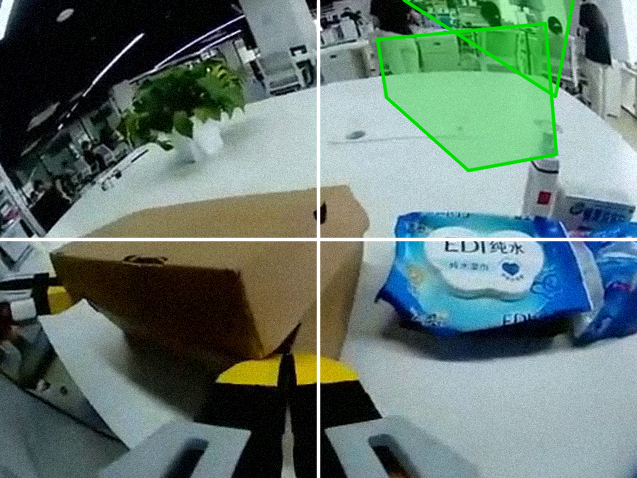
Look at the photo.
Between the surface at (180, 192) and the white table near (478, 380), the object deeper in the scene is the surface at (180, 192).
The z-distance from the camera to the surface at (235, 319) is 3.7 inches.
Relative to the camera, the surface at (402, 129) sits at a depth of 19.3 inches.
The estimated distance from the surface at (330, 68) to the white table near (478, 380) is 127.9 inches.
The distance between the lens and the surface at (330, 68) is 105.3 inches.
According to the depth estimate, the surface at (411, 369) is 7.1 inches from the camera.
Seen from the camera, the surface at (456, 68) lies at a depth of 84.6 inches.
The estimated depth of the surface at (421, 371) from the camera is 6.9 inches.
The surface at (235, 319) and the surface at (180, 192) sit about 22.4 inches from each other.
